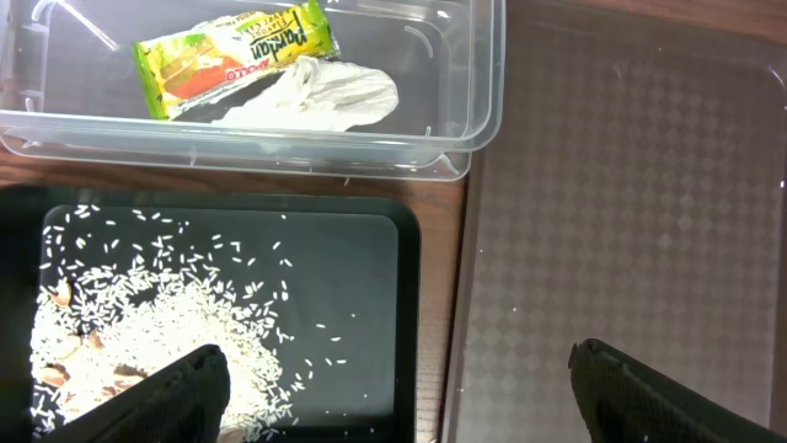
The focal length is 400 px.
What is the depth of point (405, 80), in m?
0.306
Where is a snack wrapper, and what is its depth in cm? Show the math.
Position in the image: (198, 63)
Edges: (142, 84), (329, 28)
Size in the image = √((329 − 142)² + (84 − 28)²) = 195 px
Actual size ≈ 13.3 cm
Depth = focal length × actual size ÷ size in the image = 400 × 13.3 ÷ 195 = 27.3 cm
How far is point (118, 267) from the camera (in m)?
0.278
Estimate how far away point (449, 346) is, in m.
0.305
